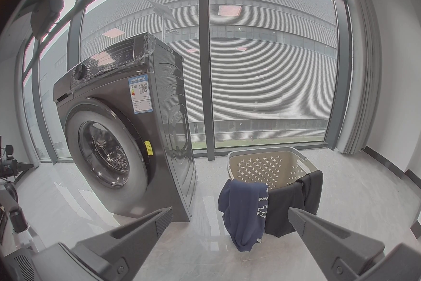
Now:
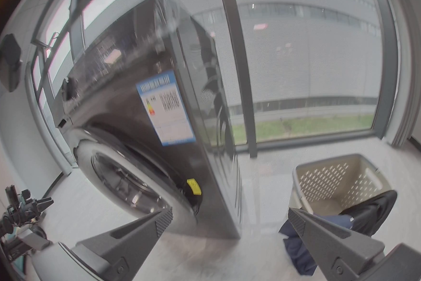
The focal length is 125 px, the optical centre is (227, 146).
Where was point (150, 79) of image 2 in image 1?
[136, 76]
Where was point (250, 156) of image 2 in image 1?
[208, 159]
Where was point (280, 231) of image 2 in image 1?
[219, 208]
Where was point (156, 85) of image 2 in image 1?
[138, 79]
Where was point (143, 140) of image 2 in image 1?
[123, 110]
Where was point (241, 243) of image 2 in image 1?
[190, 226]
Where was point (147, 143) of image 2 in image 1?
[125, 113]
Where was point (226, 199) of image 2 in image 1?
[170, 164]
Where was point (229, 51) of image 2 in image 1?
[197, 69]
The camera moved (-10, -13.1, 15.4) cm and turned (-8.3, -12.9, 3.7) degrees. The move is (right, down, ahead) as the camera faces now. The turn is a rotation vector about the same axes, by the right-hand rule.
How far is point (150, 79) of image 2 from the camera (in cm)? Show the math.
Same point in image 1: (136, 76)
Lens distortion: too large to triangulate
Estimated depth ≈ 14.3 cm
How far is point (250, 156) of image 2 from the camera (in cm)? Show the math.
Same point in image 1: (208, 159)
Lens distortion: small
Corrected for the turn = (208, 159) rotated by (8.3, 12.9, -3.7) degrees = (237, 141)
Parallax in y = 141 - 156 = -15 px
Pixels from centre = 141 - 146 = -5 px
Depth = (focal length * move down - pixels from centre * move ahead) / parallax = (125 * (-13.1) - (-5) * 15.4) / (-15) = (-1637.5 - (-77)) / (-15) = -1560.5 / (-15) = 104.0 cm
